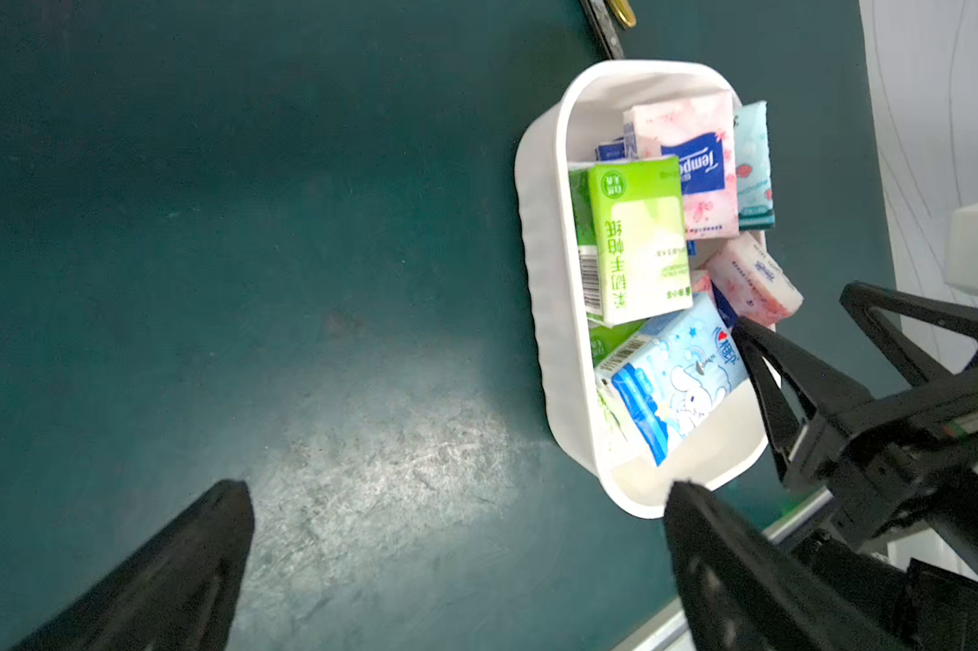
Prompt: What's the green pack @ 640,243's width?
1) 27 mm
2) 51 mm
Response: 2

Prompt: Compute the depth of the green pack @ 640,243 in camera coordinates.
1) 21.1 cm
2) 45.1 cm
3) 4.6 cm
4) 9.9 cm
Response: 1

